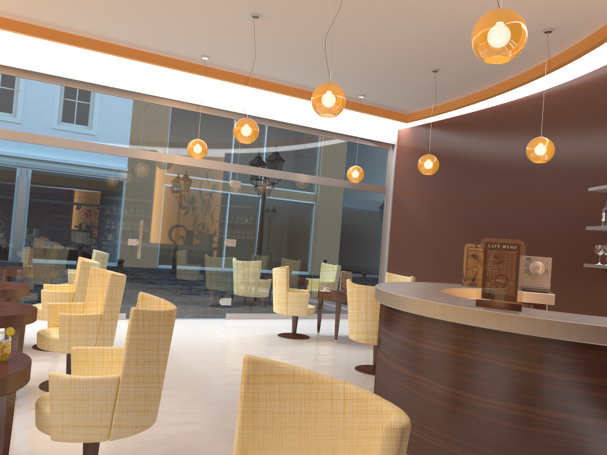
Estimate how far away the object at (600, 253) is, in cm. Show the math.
Edges: (599, 244), (599, 264)
Real size ≈ 22.7 cm
Size in pixels = 264 - 244 = 20 px
Focal length ≈ 530 px
Distance = focal length · real size / size in pixels = 530 · 22.7 / 20 = 601.5 cm
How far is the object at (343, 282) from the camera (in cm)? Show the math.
Edges: (346, 270), (345, 292)
Real size ≈ 33.1 cm
Size in pixels = √((346 - 345)² + (292 - 270)²) = 22 px
Distance = focal length · real size / size in pixels = 530 · 33.1 / 22 = 797.4 cm
